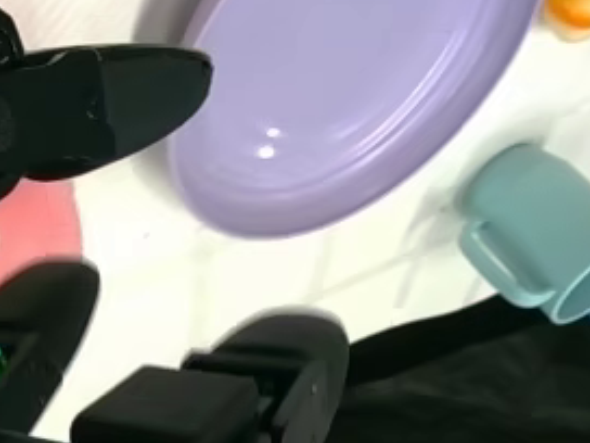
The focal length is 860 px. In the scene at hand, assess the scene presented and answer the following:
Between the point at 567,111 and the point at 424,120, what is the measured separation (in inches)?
6.30

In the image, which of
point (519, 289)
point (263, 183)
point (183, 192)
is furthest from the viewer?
point (519, 289)

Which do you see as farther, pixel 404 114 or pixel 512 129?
pixel 512 129

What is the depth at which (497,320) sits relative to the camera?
109.1 cm

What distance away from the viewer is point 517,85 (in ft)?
1.680

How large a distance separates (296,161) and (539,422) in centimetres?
72.7

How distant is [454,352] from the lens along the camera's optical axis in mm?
1056

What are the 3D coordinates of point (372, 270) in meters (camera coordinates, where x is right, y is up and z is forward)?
(0.049, -0.032, 0.569)

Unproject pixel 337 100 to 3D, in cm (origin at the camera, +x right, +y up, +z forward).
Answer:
(1.9, 5.6, 41.5)

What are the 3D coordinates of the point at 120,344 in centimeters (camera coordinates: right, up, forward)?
(-9.6, -6.7, 46.1)

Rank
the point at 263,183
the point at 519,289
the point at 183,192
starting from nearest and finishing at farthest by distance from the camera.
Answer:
the point at 183,192, the point at 263,183, the point at 519,289

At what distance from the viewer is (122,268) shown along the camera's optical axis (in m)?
0.417

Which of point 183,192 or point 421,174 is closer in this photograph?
point 183,192

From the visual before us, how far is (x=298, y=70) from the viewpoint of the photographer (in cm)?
38.4

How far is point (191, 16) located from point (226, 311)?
0.211m

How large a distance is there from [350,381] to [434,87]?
61.1cm

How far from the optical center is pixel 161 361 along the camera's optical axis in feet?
1.630

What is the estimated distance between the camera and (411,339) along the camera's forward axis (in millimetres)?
1037

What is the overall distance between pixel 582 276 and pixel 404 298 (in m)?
0.155

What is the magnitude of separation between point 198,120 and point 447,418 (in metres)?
0.733

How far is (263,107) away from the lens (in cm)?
38.5

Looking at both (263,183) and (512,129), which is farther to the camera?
(512,129)

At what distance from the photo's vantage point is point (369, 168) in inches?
17.74
